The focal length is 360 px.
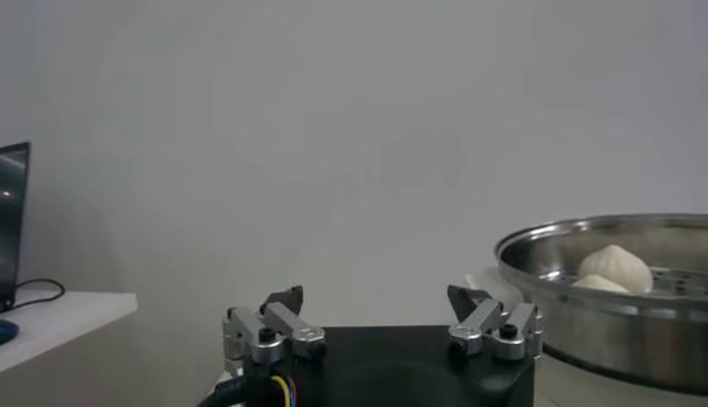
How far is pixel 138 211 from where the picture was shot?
2.324ft

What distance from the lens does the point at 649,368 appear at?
270 mm

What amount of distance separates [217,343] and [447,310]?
0.48m

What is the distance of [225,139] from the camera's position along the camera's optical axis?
2.230 ft

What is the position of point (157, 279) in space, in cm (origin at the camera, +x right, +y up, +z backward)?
(-40.4, -14.6, -73.1)

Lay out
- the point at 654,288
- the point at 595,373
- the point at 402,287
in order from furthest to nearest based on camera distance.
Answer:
the point at 402,287, the point at 654,288, the point at 595,373

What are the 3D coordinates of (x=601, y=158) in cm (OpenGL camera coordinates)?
(44.8, 8.8, -66.2)

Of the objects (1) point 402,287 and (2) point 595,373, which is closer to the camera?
(2) point 595,373

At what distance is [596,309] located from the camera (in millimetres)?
285

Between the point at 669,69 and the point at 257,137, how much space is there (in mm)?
743

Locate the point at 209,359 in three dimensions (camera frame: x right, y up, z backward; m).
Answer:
(-0.310, -0.320, -0.757)

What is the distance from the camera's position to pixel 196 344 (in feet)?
2.47

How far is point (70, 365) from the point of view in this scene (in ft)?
2.52

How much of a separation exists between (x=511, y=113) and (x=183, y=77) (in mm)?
603

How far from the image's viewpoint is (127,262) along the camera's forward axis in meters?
0.73

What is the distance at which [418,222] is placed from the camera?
2.279ft

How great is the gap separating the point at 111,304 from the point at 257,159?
1.084ft

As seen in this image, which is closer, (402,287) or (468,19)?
(468,19)

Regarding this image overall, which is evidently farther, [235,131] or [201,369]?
[201,369]

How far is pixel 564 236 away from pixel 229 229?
57.5cm

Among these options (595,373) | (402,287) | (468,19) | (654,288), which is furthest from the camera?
(402,287)

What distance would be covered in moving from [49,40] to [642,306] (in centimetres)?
95.0

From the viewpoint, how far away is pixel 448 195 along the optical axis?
68.3 cm
